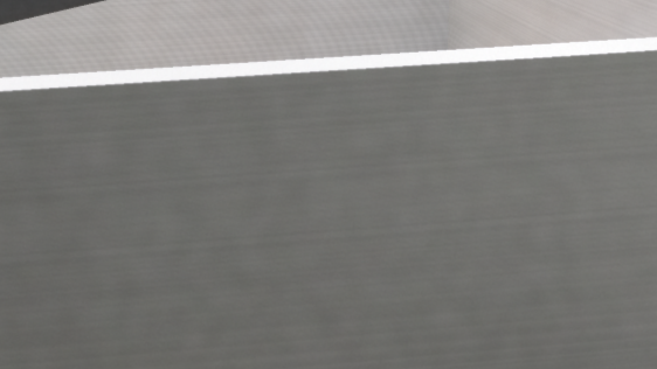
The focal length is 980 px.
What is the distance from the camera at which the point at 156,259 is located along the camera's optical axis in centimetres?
23.2

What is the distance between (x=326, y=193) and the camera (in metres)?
0.233

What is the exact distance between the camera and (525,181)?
0.789 feet

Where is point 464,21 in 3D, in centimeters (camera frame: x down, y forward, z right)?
(-9.6, 58.9, 8.0)

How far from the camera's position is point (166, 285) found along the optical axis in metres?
0.235

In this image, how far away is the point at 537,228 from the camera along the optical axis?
245 mm

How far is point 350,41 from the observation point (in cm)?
61.9

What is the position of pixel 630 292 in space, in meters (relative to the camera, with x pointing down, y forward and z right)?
(0.028, 0.255, 0.077)

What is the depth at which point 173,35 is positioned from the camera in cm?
60.0

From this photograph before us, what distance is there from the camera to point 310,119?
0.744 ft

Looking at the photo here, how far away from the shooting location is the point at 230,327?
24.1 cm
